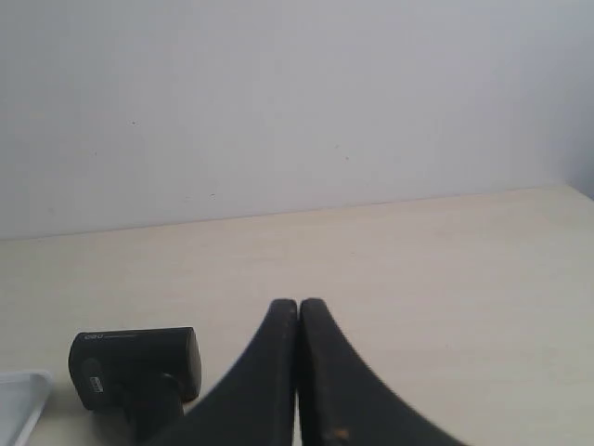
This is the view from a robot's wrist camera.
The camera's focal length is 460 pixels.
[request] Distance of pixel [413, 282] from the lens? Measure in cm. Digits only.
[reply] 51.0
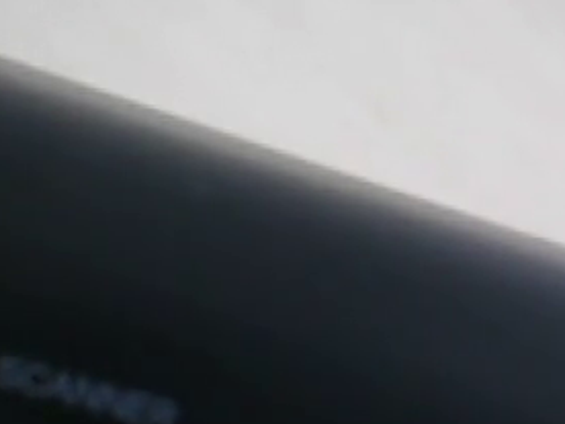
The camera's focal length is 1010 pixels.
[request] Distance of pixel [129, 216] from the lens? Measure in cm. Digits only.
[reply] 6.3
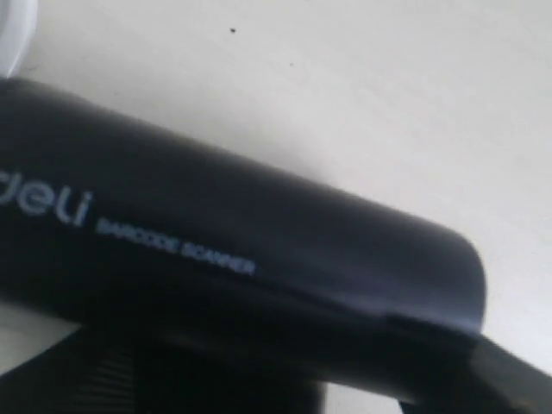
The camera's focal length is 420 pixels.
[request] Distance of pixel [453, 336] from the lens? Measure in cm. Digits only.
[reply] 7.8
